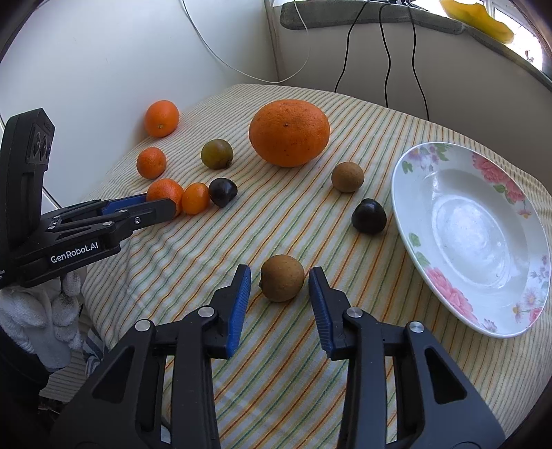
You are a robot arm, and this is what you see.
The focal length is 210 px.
the brown fruit at <282, 278> width across - 0.9in
the brown fruit at <282, 278> depth value - 4.2in
